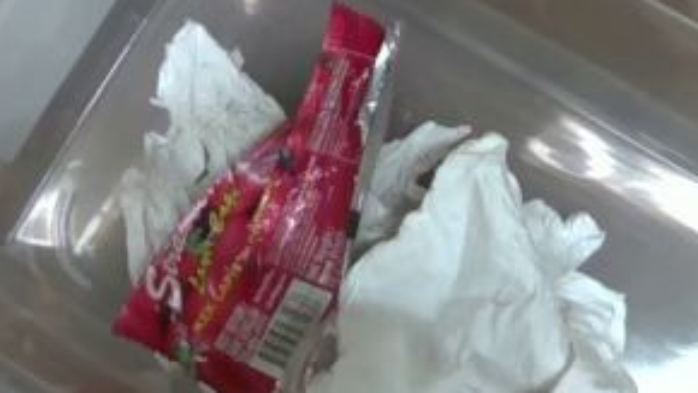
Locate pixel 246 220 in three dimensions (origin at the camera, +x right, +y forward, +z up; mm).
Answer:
(-35, 271, -8)

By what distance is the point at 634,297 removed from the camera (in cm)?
28.7

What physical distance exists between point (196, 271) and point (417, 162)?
0.083 meters

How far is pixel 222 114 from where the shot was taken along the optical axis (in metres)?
0.287

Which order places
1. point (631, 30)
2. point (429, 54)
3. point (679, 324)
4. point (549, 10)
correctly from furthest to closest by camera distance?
point (429, 54)
point (679, 324)
point (549, 10)
point (631, 30)

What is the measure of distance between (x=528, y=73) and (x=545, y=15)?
0.124 feet

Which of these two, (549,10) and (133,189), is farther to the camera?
(133,189)

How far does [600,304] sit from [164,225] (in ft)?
0.516

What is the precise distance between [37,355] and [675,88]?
24.3 cm

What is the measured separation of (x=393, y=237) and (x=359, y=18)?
7.3 cm

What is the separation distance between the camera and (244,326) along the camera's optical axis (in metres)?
0.264

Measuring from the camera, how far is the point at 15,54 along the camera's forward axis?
0.259 m

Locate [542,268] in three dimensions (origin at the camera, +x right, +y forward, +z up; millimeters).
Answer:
(65, 256, -24)

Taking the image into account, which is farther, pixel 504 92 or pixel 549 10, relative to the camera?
pixel 504 92

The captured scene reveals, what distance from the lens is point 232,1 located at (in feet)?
1.033

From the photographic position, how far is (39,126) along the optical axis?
0.288 m

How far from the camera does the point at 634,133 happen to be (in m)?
0.293

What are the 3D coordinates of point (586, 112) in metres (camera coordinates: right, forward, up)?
(0.091, 0.297, 0.032)

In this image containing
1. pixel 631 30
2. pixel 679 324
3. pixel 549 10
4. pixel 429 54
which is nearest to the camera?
pixel 631 30

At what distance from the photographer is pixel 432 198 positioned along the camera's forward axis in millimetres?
255

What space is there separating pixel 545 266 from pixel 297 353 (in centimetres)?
8.8

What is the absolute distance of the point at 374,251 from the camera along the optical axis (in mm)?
260
